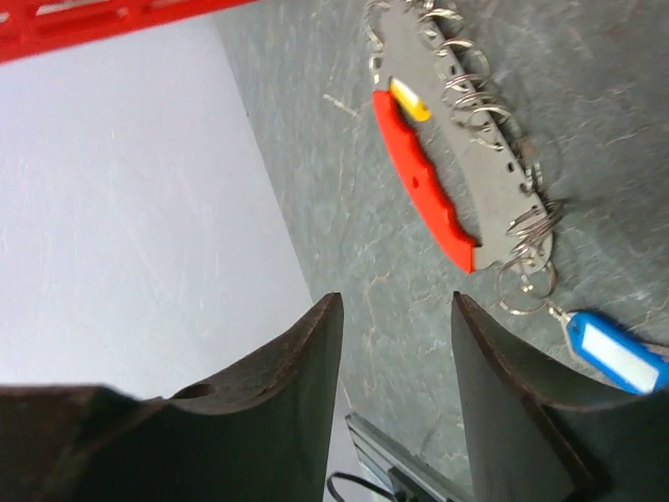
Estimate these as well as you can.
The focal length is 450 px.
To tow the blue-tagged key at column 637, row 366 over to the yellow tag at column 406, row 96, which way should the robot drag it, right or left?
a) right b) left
b

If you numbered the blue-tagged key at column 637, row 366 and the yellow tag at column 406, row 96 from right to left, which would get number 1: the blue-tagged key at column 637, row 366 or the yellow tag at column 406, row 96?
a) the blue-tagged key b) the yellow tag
a

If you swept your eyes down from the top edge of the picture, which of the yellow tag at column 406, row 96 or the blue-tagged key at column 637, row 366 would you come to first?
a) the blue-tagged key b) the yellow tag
b

